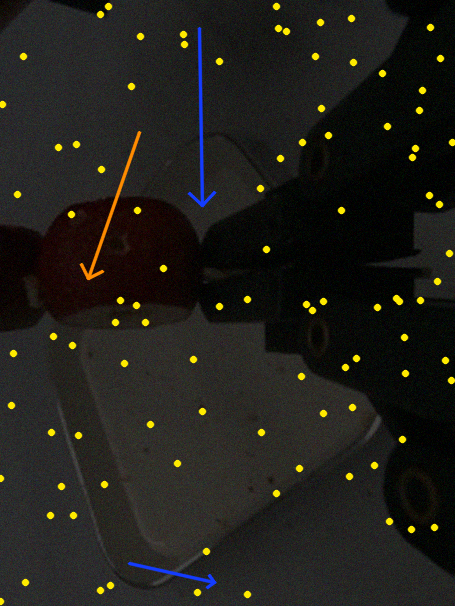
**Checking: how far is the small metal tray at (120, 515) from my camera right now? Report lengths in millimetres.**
about 215 millimeters

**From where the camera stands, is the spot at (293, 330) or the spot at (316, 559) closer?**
the spot at (293, 330)

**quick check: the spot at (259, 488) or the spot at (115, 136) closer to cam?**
the spot at (259, 488)

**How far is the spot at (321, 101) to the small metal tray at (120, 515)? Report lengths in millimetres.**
about 196 millimeters

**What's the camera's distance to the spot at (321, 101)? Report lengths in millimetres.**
about 205 millimeters

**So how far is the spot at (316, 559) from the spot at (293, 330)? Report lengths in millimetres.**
about 115 millimeters

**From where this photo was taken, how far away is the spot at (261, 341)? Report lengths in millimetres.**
about 194 millimeters

